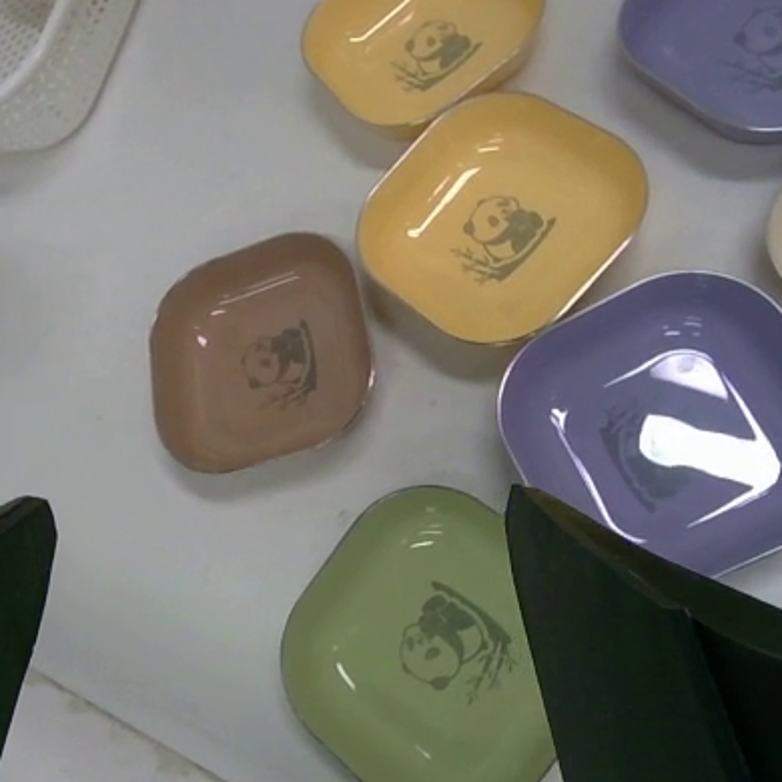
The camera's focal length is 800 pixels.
tool tip to the light green plate at (408, 670)	28.9 cm
claw tip to the lavender plate at (674, 410) distance	31.5 cm
